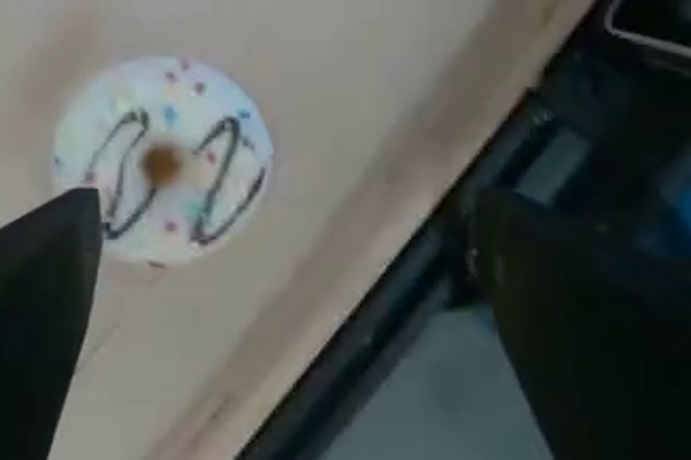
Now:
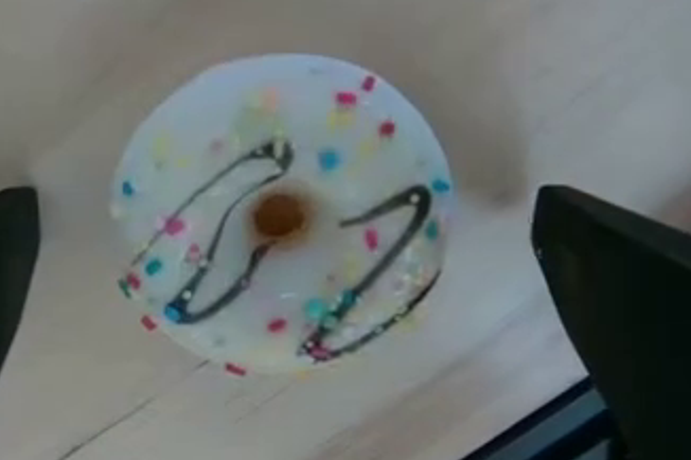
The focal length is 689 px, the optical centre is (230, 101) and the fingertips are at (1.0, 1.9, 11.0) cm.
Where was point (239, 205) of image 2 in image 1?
[129, 156]
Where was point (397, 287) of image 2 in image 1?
[238, 184]
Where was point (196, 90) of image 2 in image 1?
[83, 96]
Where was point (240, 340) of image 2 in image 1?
[152, 242]
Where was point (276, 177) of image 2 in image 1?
[143, 132]
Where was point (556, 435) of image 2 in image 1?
[413, 276]
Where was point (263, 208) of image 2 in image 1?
[144, 154]
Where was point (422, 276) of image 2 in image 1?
[253, 173]
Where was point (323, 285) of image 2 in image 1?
[193, 194]
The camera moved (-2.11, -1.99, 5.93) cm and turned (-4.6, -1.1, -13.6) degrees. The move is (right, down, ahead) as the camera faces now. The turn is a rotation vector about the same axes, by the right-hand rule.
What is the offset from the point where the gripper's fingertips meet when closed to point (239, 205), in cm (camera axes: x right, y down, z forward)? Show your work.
In image 1: (129, 156)
Lens distortion: small
Without the rotation = (129, 156) rotated by (4.6, 1.1, 13.6) degrees = (139, 77)
Disparity in y = 77 − 205 = -128 px
Pixels from centre = 77 − 101 = -24 px
Depth = (focal length × move down − pixels from centre × move ahead) ÷ disparity = (689 × (-1.99) − (-24) × 5.93) ÷ (-128) = (-1371.11 − (-142.32)) ÷ (-128) = -1228.79 ÷ (-128) = 9.6 cm
Right of the camera = (x − centre x) × depth ÷ focal length = (239 − 230) × 9.6 ÷ 689 = 0.1 cm
Down from the camera = (y − centre y) × depth ÷ focal length = (205 − 101) × 9.6 ÷ 689 = 1.4 cm
Offset = (right, down, depth) − fingertips = (0.1, 1.4, 9.6) − (1.0, 1.9, 11.0) = (-0.9, -0.5, -1.4) cm
Between the fingers? yes
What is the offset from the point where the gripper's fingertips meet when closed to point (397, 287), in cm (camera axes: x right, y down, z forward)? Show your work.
In image 1: (238, 184)
Lens distortion: small
Without the rotation = (238, 184) rotated by (4.6, 1.1, 13.6) degrees = (238, 130)
Disparity in x = 238 − 397 = -159 px
Pixels from centre = 238 − 230 = 8 px
Depth = (focal length × move right − pixels from centre × move ahead) ÷ disparity = (689 × (-2.11) − 8 × 5.93) ÷ (-159) = (-1453.79 − 47.44) ÷ (-159) = -1501.23 ÷ (-159) = 9.4 cm
Right of the camera = (x − centre x) × depth ÷ focal length = (397 − 230) × 9.4 ÷ 689 = 2.3 cm
Down from the camera = (y − centre y) × depth ÷ focal length = (287 − 101) × 9.4 ÷ 689 = 2.5 cm
Offset = (right, down, depth) − fingertips = (2.3, 2.5, 9.4) − (1.0, 1.9, 11.0) = (1.3, 0.6, -1.6) cm
Between the fingers? yes
